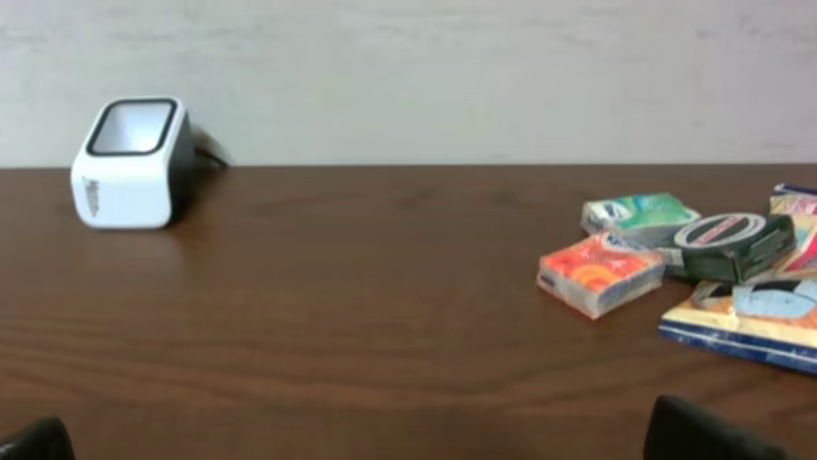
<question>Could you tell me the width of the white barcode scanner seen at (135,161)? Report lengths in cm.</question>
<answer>10.7 cm</answer>
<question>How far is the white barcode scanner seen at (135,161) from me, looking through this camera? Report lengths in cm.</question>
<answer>48.4 cm</answer>
